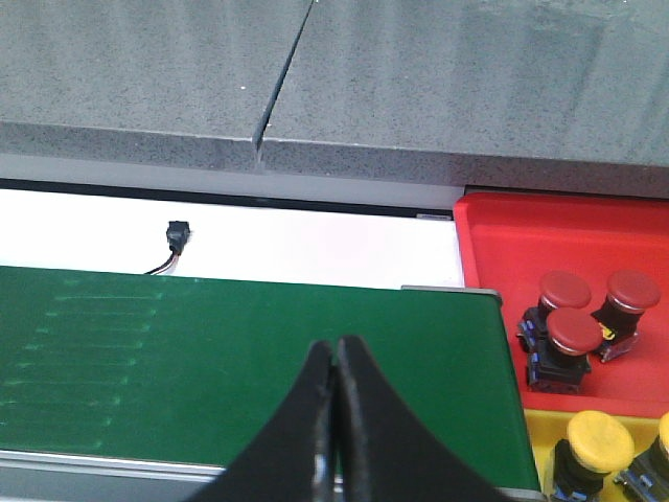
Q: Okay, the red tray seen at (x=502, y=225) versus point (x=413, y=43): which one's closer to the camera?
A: red tray seen at (x=502, y=225)
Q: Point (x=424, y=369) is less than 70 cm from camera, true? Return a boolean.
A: True
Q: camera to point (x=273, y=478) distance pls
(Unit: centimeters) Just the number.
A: 6.5
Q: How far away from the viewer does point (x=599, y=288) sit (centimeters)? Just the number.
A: 50.2
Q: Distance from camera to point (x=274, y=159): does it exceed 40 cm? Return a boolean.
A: True
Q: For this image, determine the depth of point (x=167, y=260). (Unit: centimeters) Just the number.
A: 51.5
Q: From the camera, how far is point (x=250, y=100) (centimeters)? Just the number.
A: 57.7
